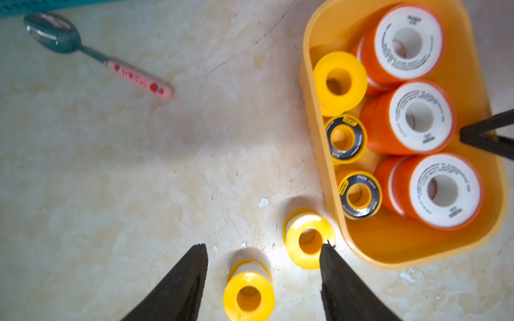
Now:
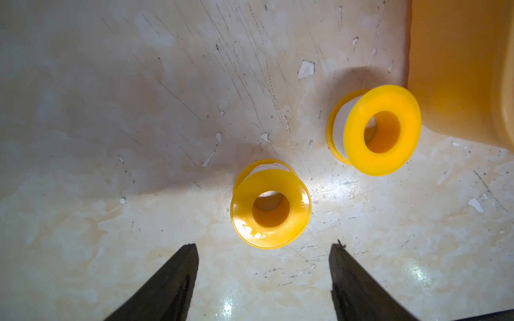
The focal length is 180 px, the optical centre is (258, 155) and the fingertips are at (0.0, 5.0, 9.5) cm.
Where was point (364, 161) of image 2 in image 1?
[301, 261]
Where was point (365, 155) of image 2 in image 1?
[301, 257]
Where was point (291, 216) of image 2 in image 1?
[263, 303]
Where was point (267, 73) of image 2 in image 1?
[241, 207]
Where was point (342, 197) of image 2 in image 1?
[302, 281]
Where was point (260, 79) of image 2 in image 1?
[237, 211]
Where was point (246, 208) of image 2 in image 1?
[233, 300]
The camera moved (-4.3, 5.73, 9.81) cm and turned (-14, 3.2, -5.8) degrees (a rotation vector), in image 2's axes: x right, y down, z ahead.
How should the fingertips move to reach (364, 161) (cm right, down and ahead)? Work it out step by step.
Same point in image 1: (301, 261)
Lens distortion: small
With the camera's turn undone = (301, 261) rotated by (14, -3.2, 5.8) degrees = (279, 210)
Disparity in x = 279 - 364 = -85 px
Pixels from centre = 279 - 258 = 21 px
Depth = (focal length * move right - pixels from centre * move ahead) / disparity = (180 * (-4.3) - 21 * 9.81) / (-85) = (-774 - 206.01) / (-85) = -980.01 / (-85) = 11.5 cm
Right of the camera = (x - centre x) * depth / focal length = (364 - 258) * 11.5 / 180 = 6.8 cm
Down from the camera = (y - centre y) * depth / focal length = (161 - 155) * 11.5 / 180 = 0.4 cm
Offset = (right, down, depth) - fingertips = (6.8, 0.4, 11.5) - (0.0, 5.0, 9.5) = (6.8, -4.6, 2.0) cm
Is that point where the fingertips would close? no
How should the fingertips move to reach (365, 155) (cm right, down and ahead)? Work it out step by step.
Same point in image 1: (301, 257)
Lens distortion: small
With the camera's turn undone = (301, 257) rotated by (14, -3.2, 5.8) degrees = (280, 207)
Disparity in x = 280 - 365 = -85 px
Pixels from centre = 280 - 258 = 22 px
Depth = (focal length * move right - pixels from centre * move ahead) / disparity = (180 * (-4.3) - 22 * 9.81) / (-85) = (-774 - 215.82) / (-85) = -989.82 / (-85) = 11.6 cm
Right of the camera = (x - centre x) * depth / focal length = (365 - 258) * 11.6 / 180 = 6.9 cm
Down from the camera = (y - centre y) * depth / focal length = (155 - 155) * 11.6 / 180 = 0.0 cm
Offset = (right, down, depth) - fingertips = (6.9, 0.0, 11.6) - (0.0, 5.0, 9.5) = (6.9, -5.0, 2.1) cm
Is that point where the fingertips would close? no
